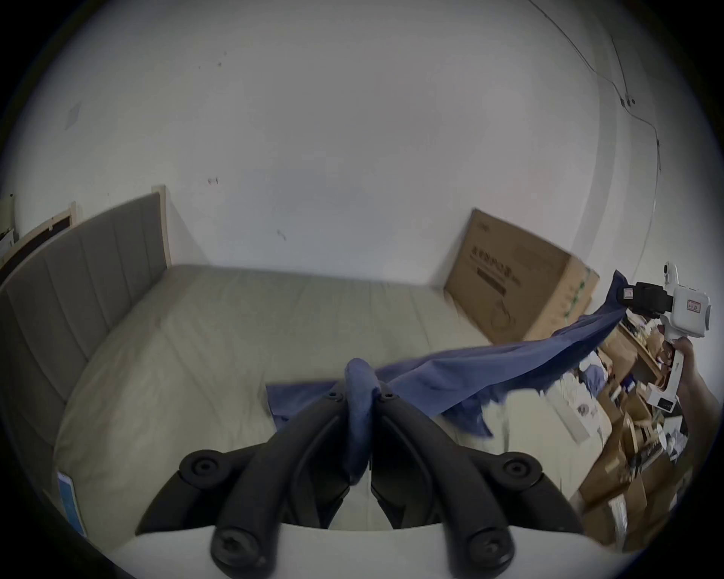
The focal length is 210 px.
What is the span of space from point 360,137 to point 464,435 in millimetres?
1051

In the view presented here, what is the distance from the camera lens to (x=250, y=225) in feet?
2.662

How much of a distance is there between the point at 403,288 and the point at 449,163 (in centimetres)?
66.2

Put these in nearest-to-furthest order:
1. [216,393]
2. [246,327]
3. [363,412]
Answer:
[363,412], [216,393], [246,327]

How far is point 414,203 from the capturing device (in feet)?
3.015

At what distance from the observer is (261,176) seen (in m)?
0.720

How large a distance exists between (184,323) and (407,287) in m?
0.972

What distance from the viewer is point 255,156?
2.200 ft

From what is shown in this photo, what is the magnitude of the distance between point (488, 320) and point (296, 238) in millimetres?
933

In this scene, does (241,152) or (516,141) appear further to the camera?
(516,141)

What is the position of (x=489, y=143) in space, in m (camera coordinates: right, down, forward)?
(0.651, -0.756, 0.802)

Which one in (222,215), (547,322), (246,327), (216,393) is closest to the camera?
(216,393)

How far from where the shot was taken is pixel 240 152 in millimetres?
644

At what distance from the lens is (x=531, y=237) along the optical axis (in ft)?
2.171

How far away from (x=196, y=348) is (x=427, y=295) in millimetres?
989

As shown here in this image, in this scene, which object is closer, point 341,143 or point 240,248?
point 341,143

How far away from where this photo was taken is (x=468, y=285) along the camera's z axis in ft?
3.351

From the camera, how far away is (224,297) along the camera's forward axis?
662mm

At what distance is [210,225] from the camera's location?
0.761 meters

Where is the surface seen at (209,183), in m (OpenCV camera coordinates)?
(-0.638, -0.445, 0.671)

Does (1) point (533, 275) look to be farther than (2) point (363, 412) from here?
Yes

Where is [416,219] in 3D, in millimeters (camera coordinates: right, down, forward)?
(256, -337, 962)

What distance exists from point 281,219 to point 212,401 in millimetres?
726
